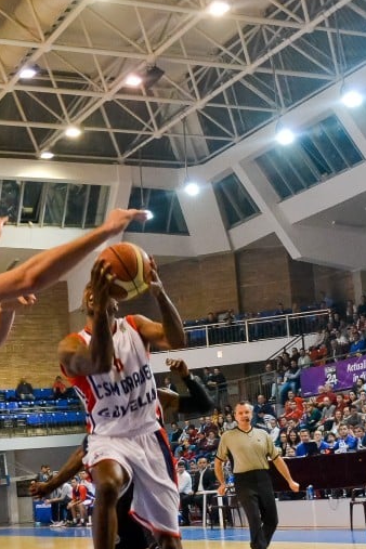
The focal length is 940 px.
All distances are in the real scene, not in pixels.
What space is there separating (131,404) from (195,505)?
54.9 feet

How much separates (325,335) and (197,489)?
843 centimetres

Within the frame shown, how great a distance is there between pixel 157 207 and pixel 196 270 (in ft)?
10.0

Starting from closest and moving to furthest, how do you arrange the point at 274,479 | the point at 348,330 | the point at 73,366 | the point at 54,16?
1. the point at 73,366
2. the point at 274,479
3. the point at 54,16
4. the point at 348,330

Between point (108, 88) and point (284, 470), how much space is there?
18.1m

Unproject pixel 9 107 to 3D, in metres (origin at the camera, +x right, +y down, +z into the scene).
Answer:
(-5.68, -5.44, 30.96)

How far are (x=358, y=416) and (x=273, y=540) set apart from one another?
22.2ft

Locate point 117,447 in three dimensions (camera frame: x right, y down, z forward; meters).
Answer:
(-0.36, 0.95, 5.14)

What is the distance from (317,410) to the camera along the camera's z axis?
23.1 m

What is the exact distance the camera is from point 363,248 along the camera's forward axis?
105 ft

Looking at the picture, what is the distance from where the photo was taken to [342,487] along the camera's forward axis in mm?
16459

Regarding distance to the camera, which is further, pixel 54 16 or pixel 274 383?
pixel 274 383

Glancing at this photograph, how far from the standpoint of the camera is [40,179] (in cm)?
3148

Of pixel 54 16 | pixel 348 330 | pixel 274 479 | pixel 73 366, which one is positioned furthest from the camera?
pixel 348 330

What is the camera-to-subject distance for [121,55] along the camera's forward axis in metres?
23.9

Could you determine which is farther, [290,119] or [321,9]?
[290,119]

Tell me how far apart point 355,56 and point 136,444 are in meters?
22.5

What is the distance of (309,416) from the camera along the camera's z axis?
75.9 ft

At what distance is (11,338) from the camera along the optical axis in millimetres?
35507

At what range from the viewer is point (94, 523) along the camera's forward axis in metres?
5.18

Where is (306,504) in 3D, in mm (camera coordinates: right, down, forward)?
(2340, 4333, 17584)

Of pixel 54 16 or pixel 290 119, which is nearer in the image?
pixel 54 16

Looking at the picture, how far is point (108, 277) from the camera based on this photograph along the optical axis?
439 centimetres
